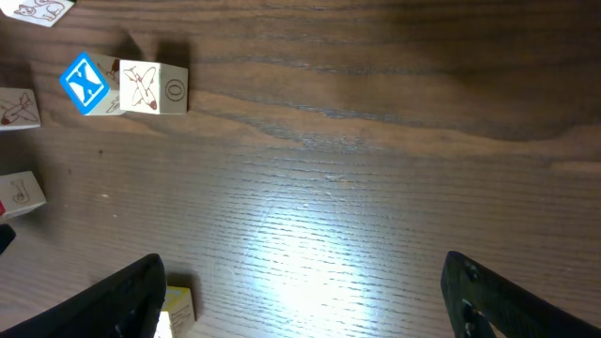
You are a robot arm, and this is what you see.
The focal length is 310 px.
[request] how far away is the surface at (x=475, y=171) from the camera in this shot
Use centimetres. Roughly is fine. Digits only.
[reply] 17
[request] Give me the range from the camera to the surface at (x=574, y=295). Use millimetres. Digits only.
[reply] 171
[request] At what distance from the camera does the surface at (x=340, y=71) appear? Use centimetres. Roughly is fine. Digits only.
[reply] 18
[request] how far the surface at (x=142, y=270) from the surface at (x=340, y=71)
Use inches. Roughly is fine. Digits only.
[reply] 6
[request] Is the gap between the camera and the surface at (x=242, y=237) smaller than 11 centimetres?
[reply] No
